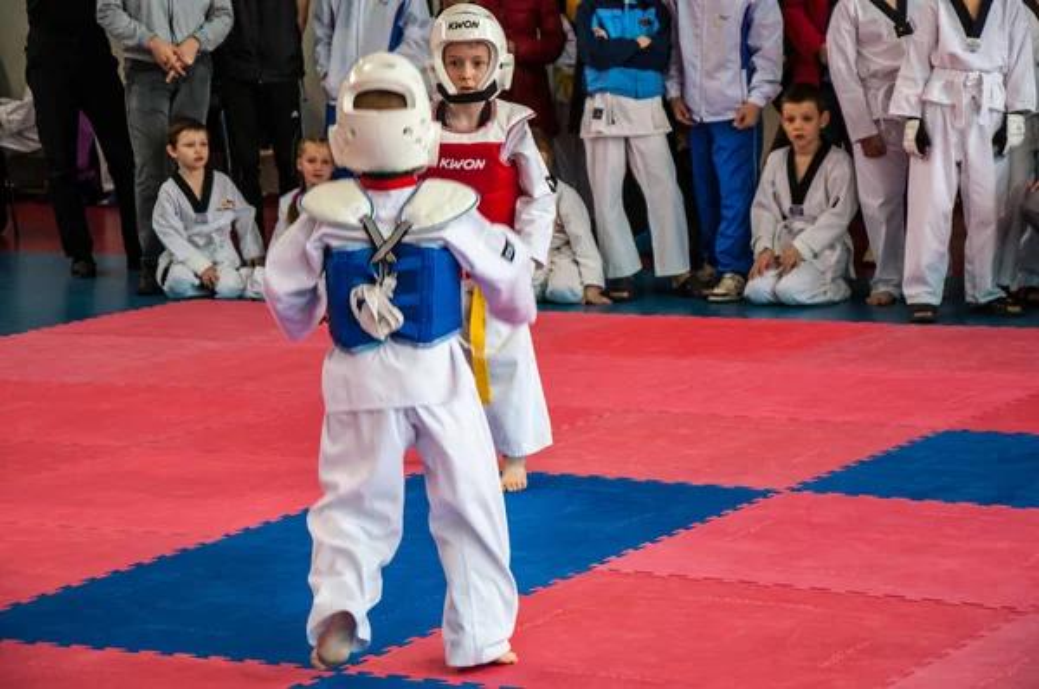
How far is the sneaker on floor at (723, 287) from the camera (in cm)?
1818.1
